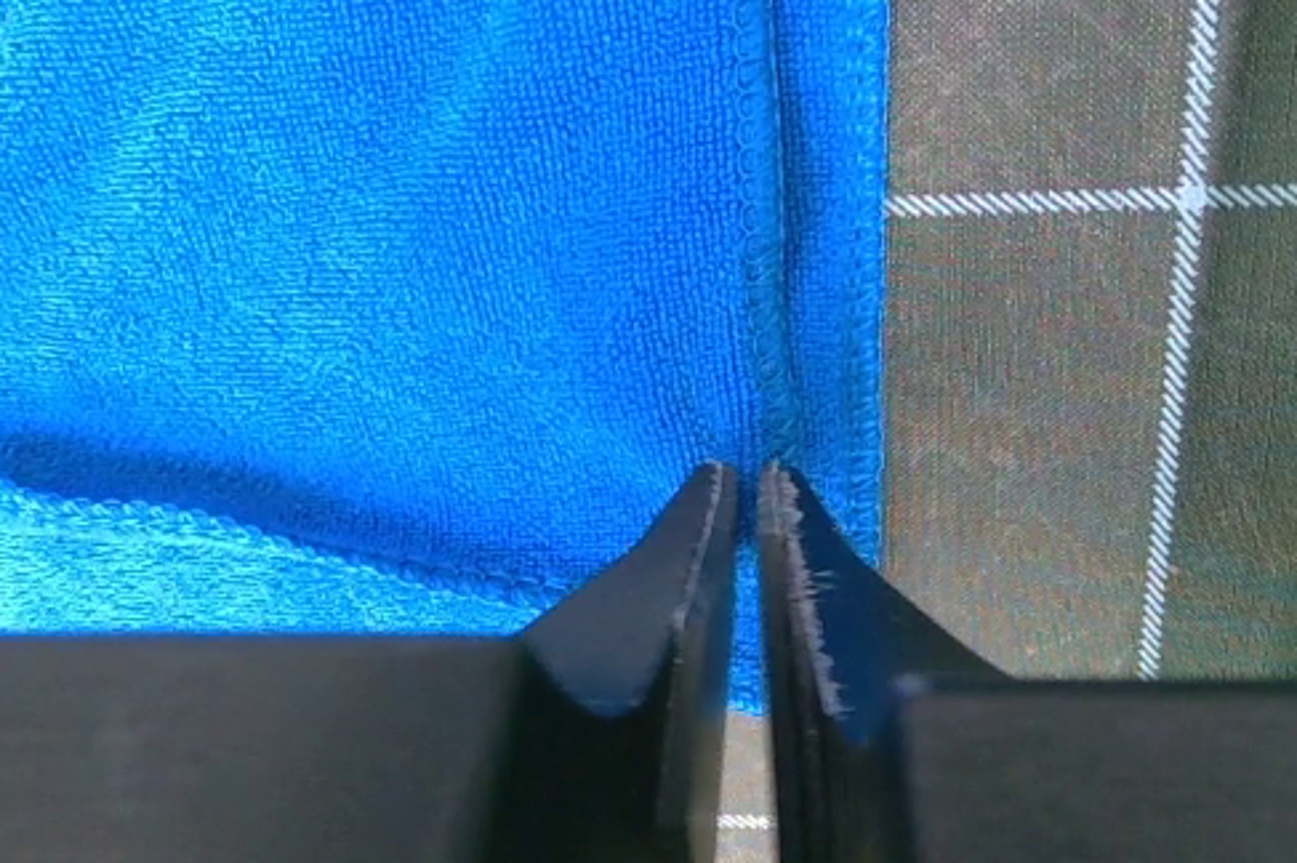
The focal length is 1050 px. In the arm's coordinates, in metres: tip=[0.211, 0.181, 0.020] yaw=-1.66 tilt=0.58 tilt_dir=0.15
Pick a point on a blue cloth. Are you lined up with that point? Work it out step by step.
Blue cloth: pixel (395, 102)
Going straight down, the gripper lands at: (746, 493)
Gap right in the image ≈ -0.049 m
Gap up in the image ≈ 0.054 m
Image right, in the arm's axes = (cos(yaw), sin(yaw)) = (cos(-1.66), sin(-1.66)) = (-0.089, -0.996)
Image up, in the arm's axes = (-sin(yaw), cos(yaw)) = (0.996, -0.089)
Move = gap right × image right + gap up × image up = -0.049 × (-0.089, -0.996) + 0.054 × (0.996, -0.089) = (0.058, 0.044) m
Target = tip + move = (0.211, 0.181) + (0.058, 0.044) = (0.269, 0.225) m
Distance to move = √(0.058² + 0.044²) = 0.073 m
Lined up (within 0.02 m)? 0.073 ≥ 0.02, so no
